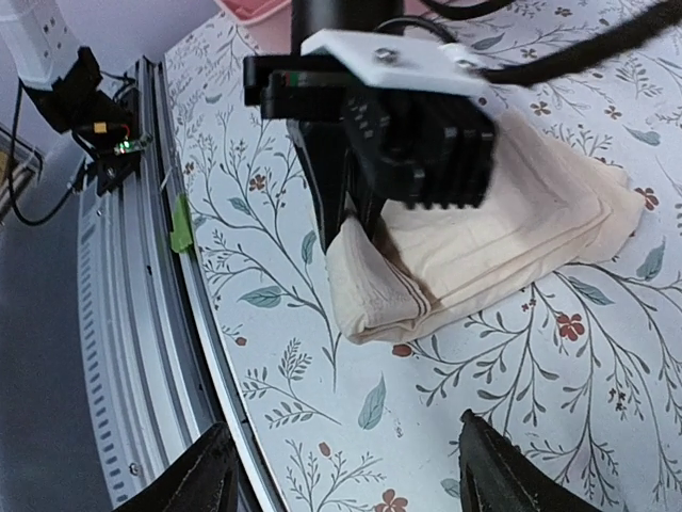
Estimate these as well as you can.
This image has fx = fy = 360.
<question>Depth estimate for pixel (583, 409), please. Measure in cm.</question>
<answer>14.2</answer>
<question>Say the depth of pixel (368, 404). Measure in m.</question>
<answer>0.183</answer>
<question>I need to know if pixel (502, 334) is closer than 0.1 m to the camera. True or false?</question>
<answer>false</answer>
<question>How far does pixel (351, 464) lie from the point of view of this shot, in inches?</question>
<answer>6.8</answer>
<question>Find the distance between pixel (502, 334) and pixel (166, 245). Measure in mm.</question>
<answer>278</answer>
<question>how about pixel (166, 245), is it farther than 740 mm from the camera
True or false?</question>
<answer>false</answer>
